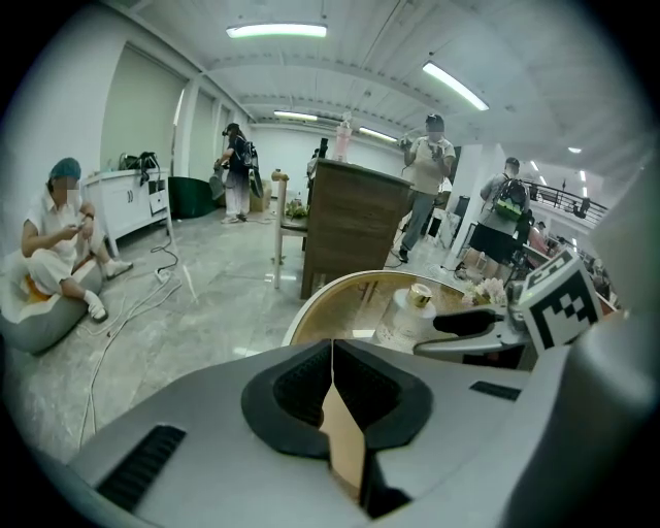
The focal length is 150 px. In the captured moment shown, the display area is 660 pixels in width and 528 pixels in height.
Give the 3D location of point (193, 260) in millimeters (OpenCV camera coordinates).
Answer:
(-1115, -25, 1019)

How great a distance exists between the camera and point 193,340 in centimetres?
50.8

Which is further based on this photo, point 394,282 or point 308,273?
point 308,273

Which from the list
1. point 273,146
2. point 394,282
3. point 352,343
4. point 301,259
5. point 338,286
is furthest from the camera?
point 273,146

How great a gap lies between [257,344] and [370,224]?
768 millimetres

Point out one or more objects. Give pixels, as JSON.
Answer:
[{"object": "bottle", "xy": [406, 314]}]

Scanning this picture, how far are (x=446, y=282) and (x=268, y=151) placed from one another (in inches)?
212.30

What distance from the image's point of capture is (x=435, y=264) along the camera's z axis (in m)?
1.936

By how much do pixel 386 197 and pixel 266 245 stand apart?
3.996 feet

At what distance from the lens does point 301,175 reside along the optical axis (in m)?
4.403

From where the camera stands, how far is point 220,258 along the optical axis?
112.9 cm

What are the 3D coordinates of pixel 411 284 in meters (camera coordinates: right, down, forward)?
(0.244, 0.063, 0.438)

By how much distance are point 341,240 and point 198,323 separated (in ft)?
2.690

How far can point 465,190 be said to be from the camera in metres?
2.838

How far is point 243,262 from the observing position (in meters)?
1.146

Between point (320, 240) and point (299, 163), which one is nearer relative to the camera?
point (320, 240)

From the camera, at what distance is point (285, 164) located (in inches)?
165.08

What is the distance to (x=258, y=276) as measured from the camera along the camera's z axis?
3.350ft
